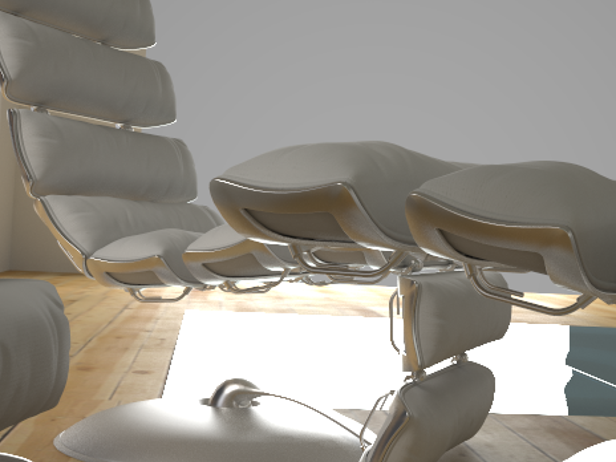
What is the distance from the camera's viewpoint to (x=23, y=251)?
7.28 meters

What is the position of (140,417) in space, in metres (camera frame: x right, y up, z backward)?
(-0.26, -0.29, -1.87)

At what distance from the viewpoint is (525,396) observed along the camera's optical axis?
2675 mm

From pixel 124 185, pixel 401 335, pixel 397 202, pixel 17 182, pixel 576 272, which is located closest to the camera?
pixel 576 272

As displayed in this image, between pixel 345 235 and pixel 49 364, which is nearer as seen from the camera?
pixel 345 235

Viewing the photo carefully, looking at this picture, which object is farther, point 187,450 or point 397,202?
point 187,450

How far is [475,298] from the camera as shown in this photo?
1746mm

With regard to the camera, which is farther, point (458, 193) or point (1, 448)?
point (1, 448)

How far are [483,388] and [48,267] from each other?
5652 millimetres

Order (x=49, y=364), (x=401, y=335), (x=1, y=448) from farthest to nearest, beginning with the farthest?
(x=401, y=335), (x=1, y=448), (x=49, y=364)

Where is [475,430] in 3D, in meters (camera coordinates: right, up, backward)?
(0.28, -0.33, -1.94)

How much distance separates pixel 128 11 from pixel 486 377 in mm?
931

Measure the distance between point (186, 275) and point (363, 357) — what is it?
5.32ft

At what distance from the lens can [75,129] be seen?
1866mm

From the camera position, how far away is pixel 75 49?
193 cm

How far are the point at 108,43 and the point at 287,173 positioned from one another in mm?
1442

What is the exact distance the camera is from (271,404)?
1.97m

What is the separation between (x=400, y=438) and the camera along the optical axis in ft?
5.18

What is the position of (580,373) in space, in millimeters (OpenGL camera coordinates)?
(740, -387, -3169)

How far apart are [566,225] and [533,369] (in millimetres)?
2528

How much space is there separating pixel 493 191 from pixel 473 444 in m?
1.33

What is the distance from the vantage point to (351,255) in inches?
64.2

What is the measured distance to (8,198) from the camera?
710 centimetres
